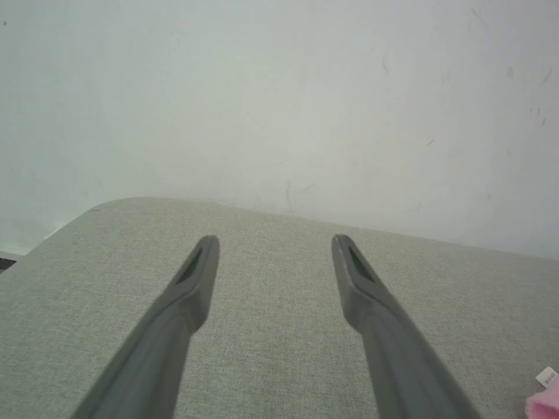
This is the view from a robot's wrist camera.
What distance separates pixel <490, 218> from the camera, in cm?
56.6 cm
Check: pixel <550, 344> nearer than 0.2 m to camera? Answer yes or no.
no
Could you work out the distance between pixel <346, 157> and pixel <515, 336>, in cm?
37.3 cm
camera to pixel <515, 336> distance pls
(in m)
0.255 m
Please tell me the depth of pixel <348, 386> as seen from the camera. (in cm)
19.9 cm
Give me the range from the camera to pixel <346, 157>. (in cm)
54.0 cm
